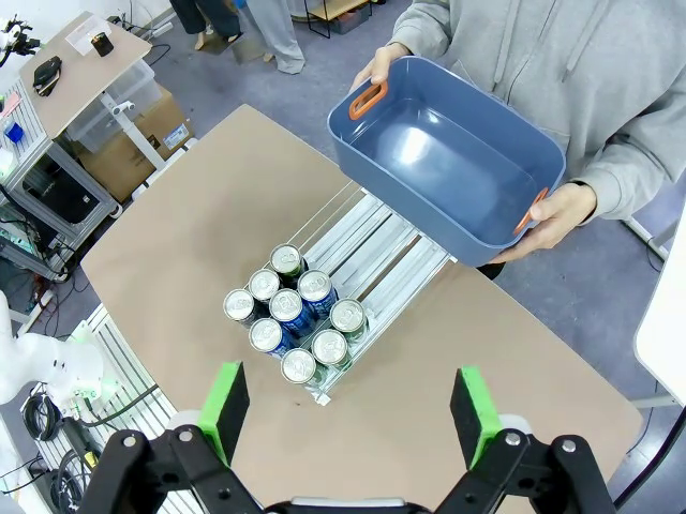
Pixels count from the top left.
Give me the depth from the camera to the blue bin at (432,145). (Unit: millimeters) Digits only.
550

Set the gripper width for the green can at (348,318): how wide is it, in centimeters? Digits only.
6.7

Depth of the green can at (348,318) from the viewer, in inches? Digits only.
22.1

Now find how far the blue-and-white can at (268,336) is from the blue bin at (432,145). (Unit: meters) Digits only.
0.378

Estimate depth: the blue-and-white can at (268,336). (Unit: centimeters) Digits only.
56.1

